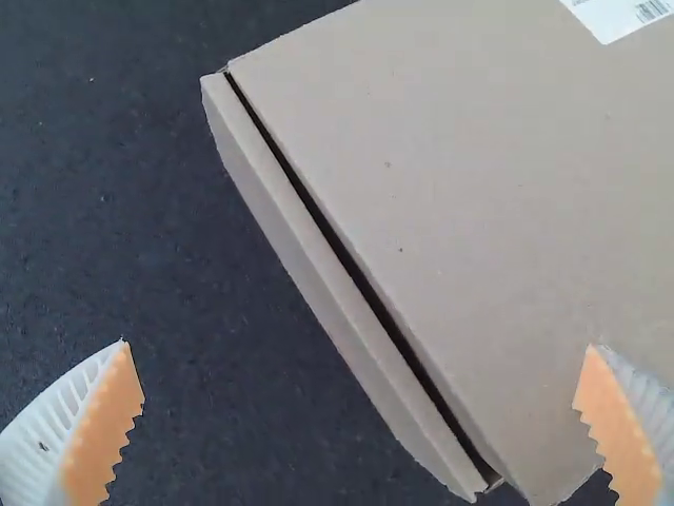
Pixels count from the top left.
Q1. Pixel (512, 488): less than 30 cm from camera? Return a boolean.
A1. true

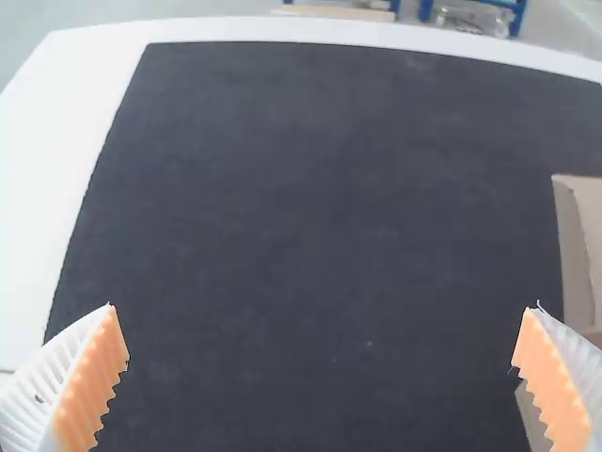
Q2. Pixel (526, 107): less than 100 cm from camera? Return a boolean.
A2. true

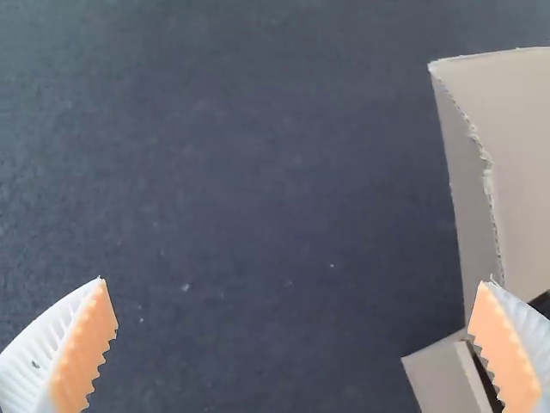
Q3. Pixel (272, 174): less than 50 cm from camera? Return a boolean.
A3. true

